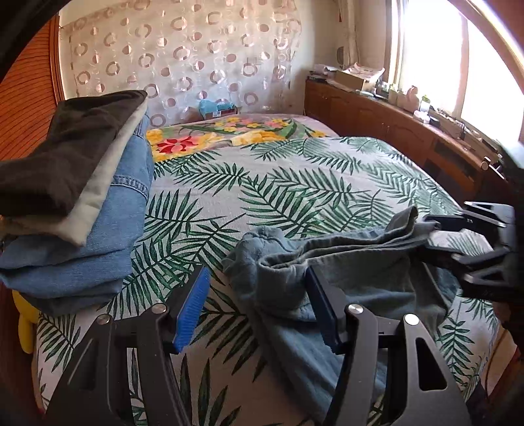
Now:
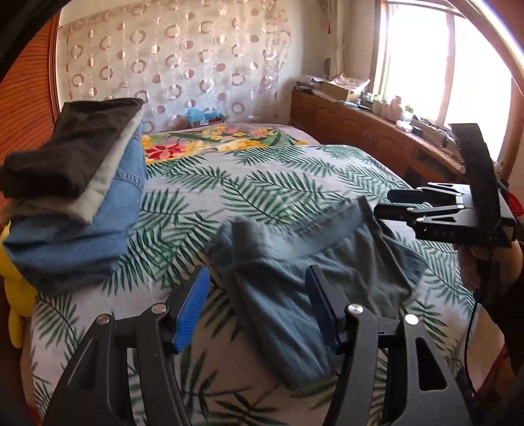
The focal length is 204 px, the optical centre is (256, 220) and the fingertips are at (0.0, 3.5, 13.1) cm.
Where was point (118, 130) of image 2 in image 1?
[115, 127]
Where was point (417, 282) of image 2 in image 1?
[452, 299]
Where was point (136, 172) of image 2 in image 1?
[138, 175]
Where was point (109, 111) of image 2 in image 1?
[107, 107]
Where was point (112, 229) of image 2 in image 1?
[111, 247]
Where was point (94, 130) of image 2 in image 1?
[88, 129]
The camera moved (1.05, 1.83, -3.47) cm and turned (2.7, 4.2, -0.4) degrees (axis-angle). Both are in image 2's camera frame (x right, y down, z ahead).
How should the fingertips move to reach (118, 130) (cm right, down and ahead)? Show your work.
Match in image 1: (115, 127)
Lens distortion: too large to triangulate
Estimated depth ≈ 17.5 cm
Right of the camera ≈ -15.8 cm
Down from the camera ≈ -10.3 cm
From the fingertips = (right, down, depth) − fingertips = (-15.8, -10.3, 17.5) − (0.0, 3.5, 13.1) = (-15.8, -13.8, 4.4) cm
Between the fingers? no
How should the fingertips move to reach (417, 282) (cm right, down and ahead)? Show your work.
Match in image 1: (452, 299)
Lens distortion: too large to triangulate
Estimated depth ≈ 16.5 cm
Right of the camera ≈ 17.8 cm
Down from the camera ≈ 6.8 cm
From the fingertips = (right, down, depth) − fingertips = (17.8, 6.8, 16.5) − (0.0, 3.5, 13.1) = (17.8, 3.3, 3.4) cm
Between the fingers? no
